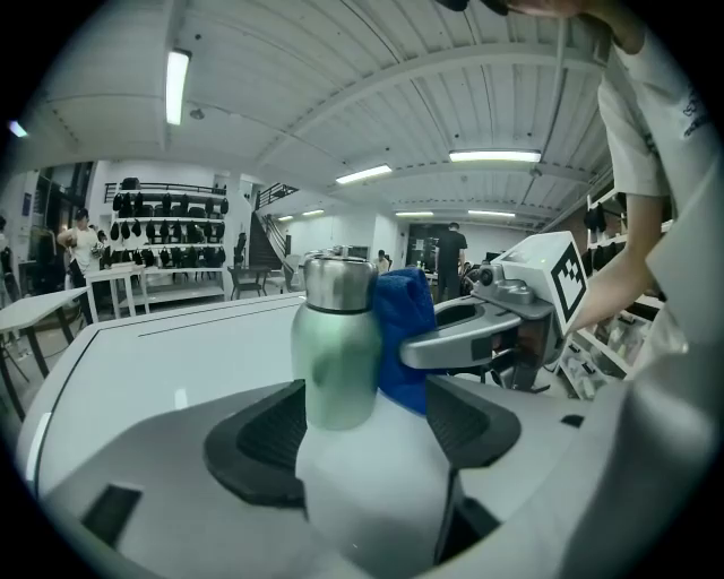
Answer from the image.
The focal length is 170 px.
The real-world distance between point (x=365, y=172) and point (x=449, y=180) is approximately 6.2 ft.
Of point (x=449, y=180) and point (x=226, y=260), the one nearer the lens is point (x=226, y=260).
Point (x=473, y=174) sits 8.4 ft from the camera.
